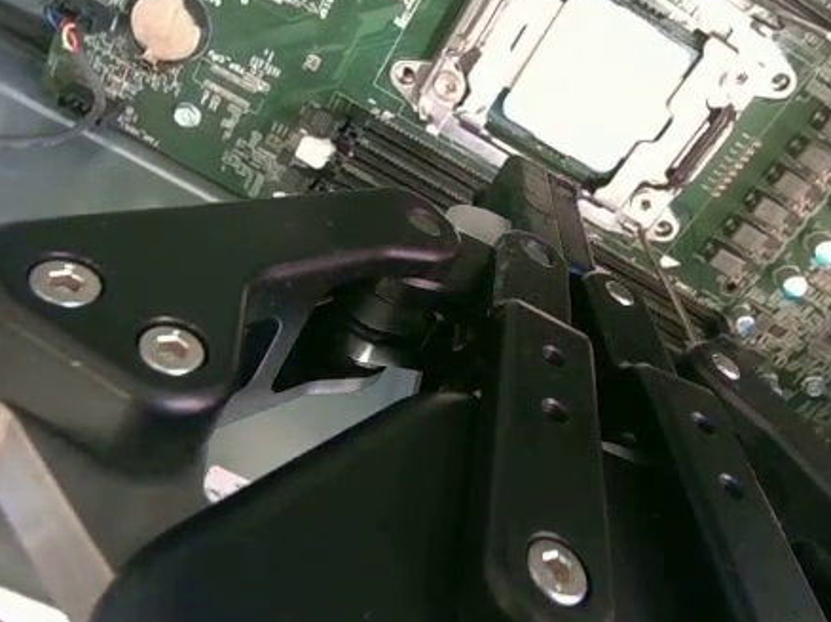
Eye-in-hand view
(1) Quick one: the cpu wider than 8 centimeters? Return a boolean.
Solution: False
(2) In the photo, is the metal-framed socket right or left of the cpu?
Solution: Left
